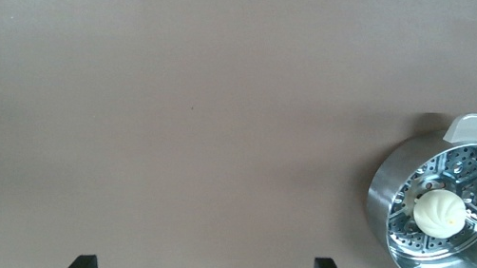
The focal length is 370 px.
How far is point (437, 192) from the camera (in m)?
0.583
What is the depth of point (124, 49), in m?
0.528
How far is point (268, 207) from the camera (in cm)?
60.5
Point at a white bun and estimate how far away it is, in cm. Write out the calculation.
Location: (441, 212)
Opposite edges: (425, 192), (453, 234)
Span in the image = √((453 - 425)² + (234 - 192)²) = 50 px
True span ≈ 7.5 cm
Depth = focal length · true span / span in the image = 370 · 7.5 / 50 = 55.5 cm
